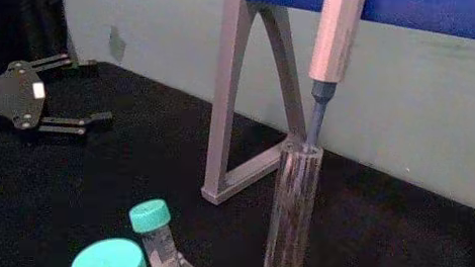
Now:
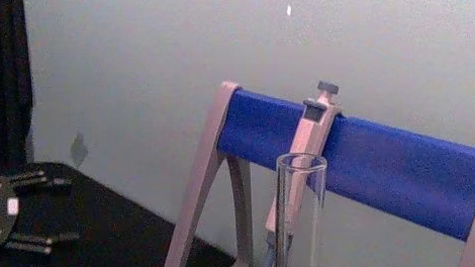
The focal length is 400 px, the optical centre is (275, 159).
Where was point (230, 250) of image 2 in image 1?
[280, 124]
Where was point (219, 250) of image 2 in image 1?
[268, 126]
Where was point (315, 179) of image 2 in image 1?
moved
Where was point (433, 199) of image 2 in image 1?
out of view
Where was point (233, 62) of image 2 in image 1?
out of view
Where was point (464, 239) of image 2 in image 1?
out of view
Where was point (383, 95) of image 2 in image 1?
out of view
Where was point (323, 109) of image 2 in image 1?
out of view
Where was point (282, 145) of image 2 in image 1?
out of view
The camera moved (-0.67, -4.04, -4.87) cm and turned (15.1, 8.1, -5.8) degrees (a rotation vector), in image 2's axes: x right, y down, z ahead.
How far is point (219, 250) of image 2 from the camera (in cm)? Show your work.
In image 1: (268, 126)
Lens distortion: small
Corrected for the turn = (268, 126) rotated by (-15.1, -8.1, 5.8) degrees = (208, 229)
Disparity in y = 229 - 250 = -21 px
Pixels from centre = 229 - 159 = 70 px
Depth = (focal length * move down - pixels from centre * move ahead) / disparity = (400 * (-4.04) - 70 * (-4.87)) / (-21) = (-1616 - (-340.9)) / (-21) = -1275.1 / (-21) = 60.7 cm
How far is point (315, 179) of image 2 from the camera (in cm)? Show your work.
In image 1: it moved, so can't triangulate
Depth by eye ~ 12.6 cm
